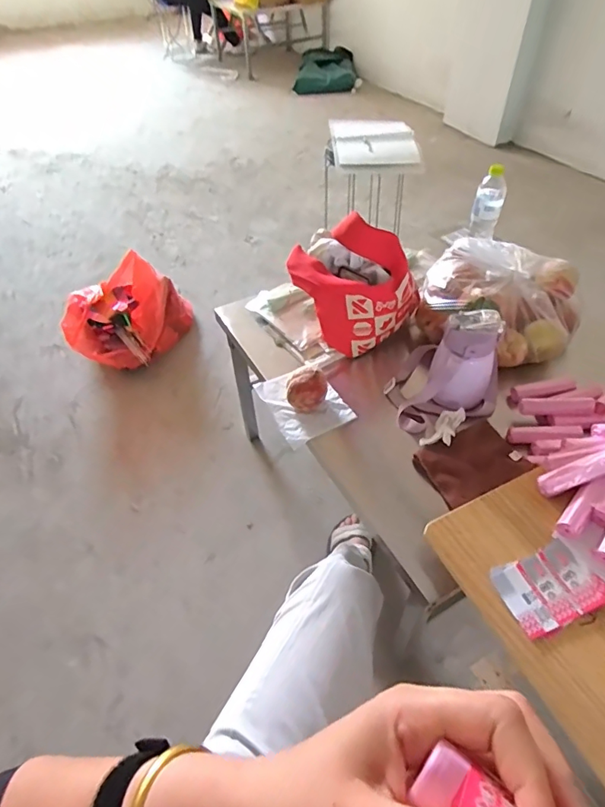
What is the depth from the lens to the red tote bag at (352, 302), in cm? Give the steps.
Edges: (332, 229), (392, 334)
Physical span parallel to the image plane ≈ 23.9 cm
Span in the image = √((392 - 332)² + (334 - 229)²) = 121 px
Focal length ≈ 470 px
Distance = focal length · physical span / span in the image = 470 · 23.9 / 121 = 92.8 cm
